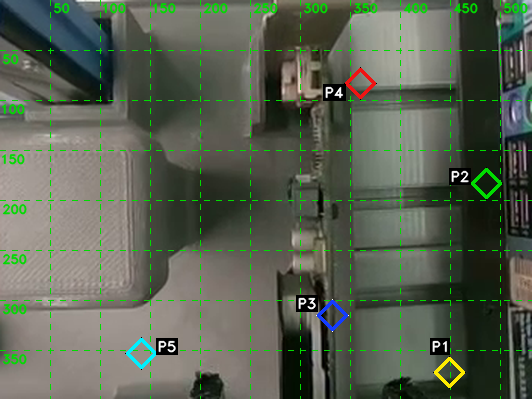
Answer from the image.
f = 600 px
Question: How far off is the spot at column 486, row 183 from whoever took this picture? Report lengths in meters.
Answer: 0.222 meters.

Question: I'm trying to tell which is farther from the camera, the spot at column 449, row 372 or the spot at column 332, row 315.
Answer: The spot at column 449, row 372.

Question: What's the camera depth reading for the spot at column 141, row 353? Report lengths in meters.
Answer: 0.234 meters.

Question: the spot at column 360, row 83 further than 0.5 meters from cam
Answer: Nope.

